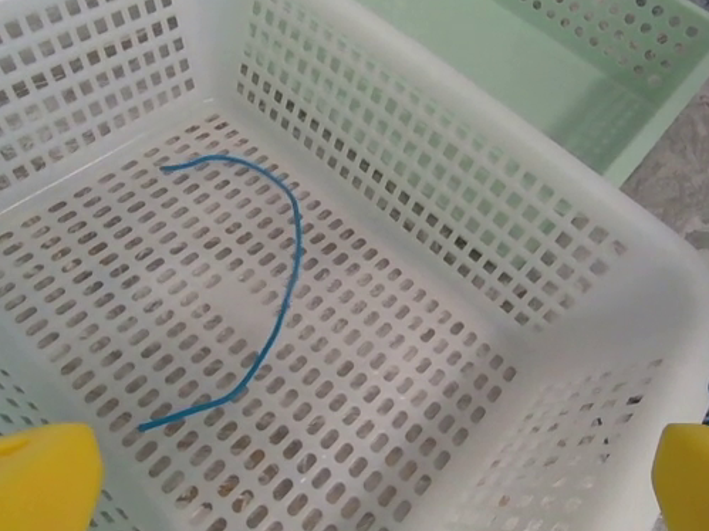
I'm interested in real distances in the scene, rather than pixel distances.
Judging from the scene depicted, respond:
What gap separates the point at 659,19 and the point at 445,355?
0.317 metres

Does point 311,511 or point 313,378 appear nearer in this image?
point 311,511

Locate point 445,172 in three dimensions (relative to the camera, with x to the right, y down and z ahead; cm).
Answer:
(4.9, -5.0, 29.5)

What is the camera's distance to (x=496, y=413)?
0.967 ft

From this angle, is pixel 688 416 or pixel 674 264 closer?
pixel 688 416

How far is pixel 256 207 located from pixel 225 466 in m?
0.148

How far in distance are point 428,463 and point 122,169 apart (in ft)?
0.793

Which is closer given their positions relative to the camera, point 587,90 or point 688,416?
point 688,416

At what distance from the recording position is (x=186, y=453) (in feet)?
0.856

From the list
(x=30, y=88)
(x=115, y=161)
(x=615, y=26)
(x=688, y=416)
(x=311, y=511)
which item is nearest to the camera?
(x=688, y=416)

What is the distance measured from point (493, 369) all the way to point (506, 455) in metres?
0.054

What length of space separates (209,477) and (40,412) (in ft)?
0.260

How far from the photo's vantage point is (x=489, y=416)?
294 mm

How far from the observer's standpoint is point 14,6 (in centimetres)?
26.0

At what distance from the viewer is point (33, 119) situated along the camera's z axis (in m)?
0.296

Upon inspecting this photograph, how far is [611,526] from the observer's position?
0.576 ft

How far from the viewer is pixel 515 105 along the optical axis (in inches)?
16.71

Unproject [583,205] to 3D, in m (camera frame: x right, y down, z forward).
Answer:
(0.106, -0.028, 0.254)

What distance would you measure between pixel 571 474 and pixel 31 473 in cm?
18.6

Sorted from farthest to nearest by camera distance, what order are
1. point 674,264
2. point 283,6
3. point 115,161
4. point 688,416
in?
point 115,161
point 283,6
point 674,264
point 688,416

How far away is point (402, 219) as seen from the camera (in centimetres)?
32.7

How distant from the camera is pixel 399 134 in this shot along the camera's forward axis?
0.992ft

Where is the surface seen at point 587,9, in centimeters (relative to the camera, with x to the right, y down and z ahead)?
(19.1, -21.0, 44.2)
